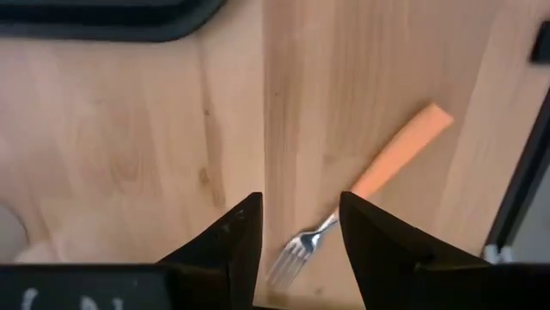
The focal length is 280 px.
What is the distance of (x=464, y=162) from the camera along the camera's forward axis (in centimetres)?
21.2

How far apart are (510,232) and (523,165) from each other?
0.207 feet

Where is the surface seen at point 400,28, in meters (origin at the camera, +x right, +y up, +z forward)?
(0.080, 0.084, 0.179)

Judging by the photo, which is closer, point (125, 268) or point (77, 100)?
point (125, 268)

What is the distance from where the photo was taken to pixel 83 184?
26.6 centimetres

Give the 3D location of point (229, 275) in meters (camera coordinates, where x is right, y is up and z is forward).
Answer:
(-0.010, -0.025, 0.059)

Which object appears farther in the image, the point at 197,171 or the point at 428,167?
the point at 197,171

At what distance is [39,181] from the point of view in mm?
270

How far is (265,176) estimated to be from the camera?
9.37 inches

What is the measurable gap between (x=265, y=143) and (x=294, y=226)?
0.085 m

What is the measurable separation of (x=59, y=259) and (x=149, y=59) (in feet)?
0.878

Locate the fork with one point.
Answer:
(361,189)

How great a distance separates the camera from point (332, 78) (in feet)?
0.648

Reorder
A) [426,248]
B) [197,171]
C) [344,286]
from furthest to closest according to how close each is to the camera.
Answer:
1. [344,286]
2. [197,171]
3. [426,248]

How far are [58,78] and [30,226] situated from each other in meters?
0.181

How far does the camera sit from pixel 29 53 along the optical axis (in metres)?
0.216

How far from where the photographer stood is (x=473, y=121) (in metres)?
0.198

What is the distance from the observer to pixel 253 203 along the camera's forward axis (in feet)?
0.301
